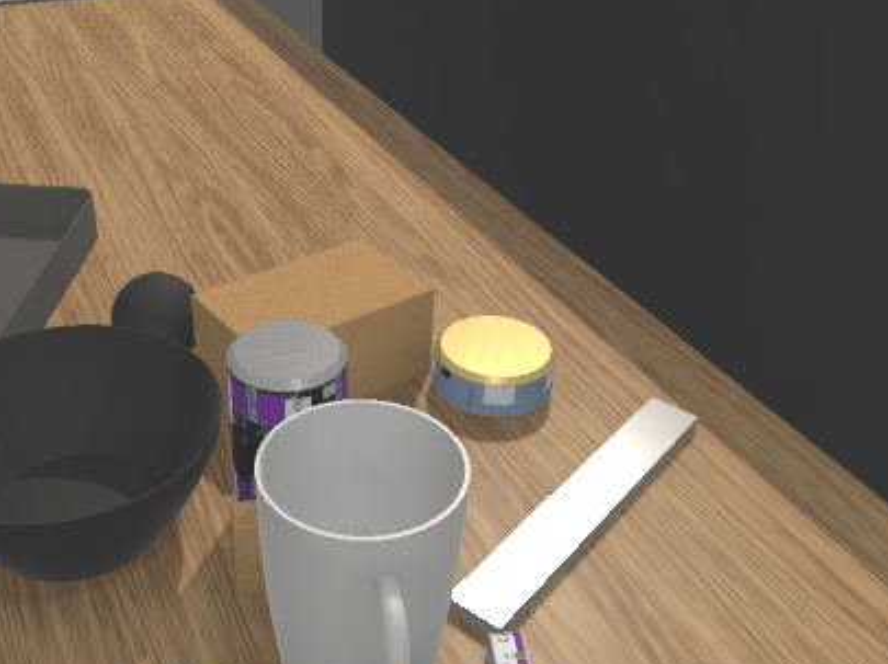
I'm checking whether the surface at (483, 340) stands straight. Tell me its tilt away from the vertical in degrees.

90

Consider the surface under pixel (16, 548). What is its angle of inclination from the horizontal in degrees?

69

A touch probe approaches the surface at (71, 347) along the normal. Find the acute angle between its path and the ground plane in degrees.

16

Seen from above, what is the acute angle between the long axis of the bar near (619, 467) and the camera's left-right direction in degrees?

54

